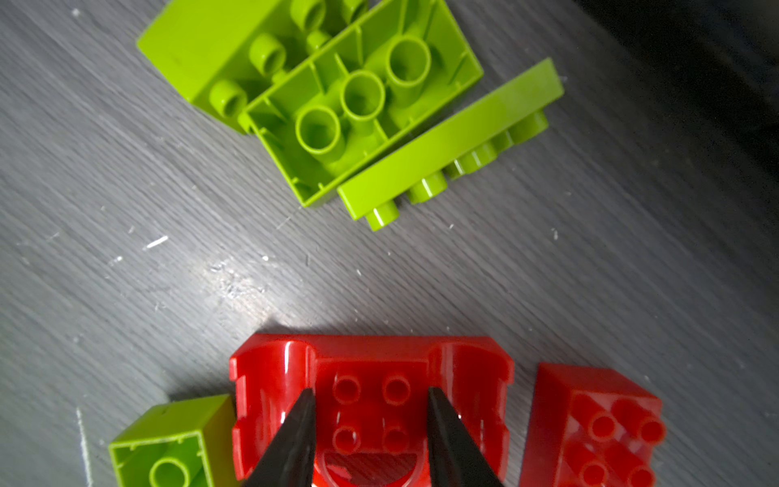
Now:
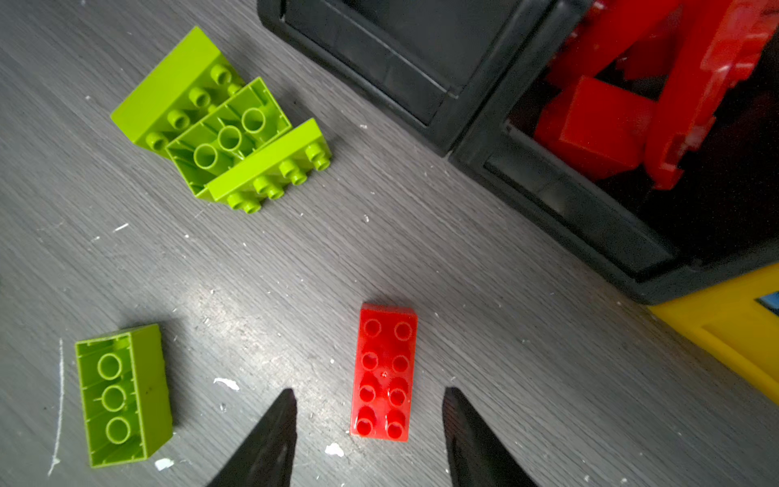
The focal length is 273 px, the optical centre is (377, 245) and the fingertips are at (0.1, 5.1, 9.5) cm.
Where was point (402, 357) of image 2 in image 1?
[645, 471]
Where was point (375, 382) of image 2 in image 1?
out of view
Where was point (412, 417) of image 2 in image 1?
out of view
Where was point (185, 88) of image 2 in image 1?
out of view
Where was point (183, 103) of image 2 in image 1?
[277, 23]
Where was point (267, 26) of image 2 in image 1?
out of view
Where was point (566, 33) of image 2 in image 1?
out of view
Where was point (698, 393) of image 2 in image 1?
out of view
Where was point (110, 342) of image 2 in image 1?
[167, 444]
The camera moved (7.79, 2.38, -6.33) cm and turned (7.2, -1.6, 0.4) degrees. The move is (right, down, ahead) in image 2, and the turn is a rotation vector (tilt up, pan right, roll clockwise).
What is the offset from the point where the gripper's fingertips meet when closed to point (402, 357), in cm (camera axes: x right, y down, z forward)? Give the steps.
Same point in image 1: (645, 471)
Lens distortion: small
Corrected for the turn = (645, 471) rotated by (-7.2, 1.6, -0.4) degrees = (698, 542)
Shift in x = 698 - 402 = 296 px
Pixels from centre = 698 - 377 = 321 px
Depth = (focal length * move right - pixels from centre * move ahead) / shift = (273 * 7.79 - 321 * (-6.33)) / 296 = (2126.67 - (-2031.93)) / 296 = 4158.6 / 296 = 14.0 cm
Right of the camera: about 1.3 cm
Down from the camera: about 5.4 cm
From the fingertips = (right, down, depth) - fingertips = (1.3, 5.4, 14.0) - (0.1, 5.1, 9.5) = (1.2, 0.3, 4.5) cm
Would closing now pinch that exact spot? no
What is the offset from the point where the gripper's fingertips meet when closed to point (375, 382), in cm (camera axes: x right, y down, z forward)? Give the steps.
Same point in image 1: out of view, so can't triangulate
Estimated depth: about 14.4 cm
Right of the camera: about -0.1 cm
Down from the camera: about 6.8 cm
From the fingertips = (right, down, depth) - fingertips = (-0.1, 6.8, 14.4) - (0.1, 5.1, 9.5) = (-0.2, 1.7, 4.9) cm
Would closing now pinch that exact spot? no
